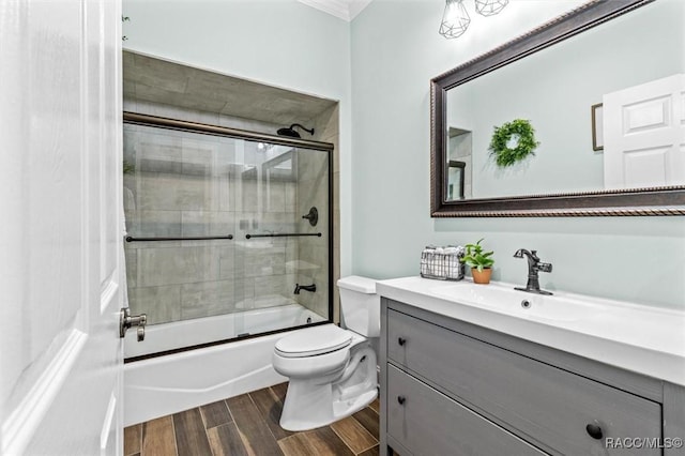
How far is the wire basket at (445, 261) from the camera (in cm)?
158.8
